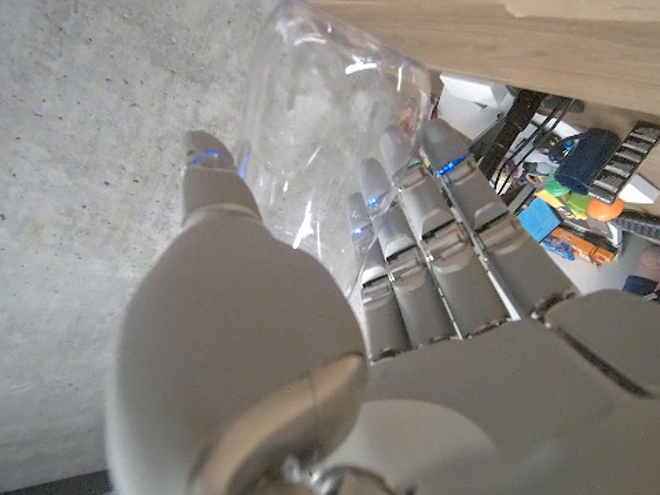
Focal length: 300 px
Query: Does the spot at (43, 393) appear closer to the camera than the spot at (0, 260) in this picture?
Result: No.
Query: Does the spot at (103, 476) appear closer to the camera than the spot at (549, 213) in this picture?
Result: Yes.
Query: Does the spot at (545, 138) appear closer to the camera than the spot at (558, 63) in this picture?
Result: No.
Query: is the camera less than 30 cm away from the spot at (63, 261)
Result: No.
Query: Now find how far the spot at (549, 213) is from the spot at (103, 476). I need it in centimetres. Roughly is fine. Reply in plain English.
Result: Roughly 216 cm in a straight line.
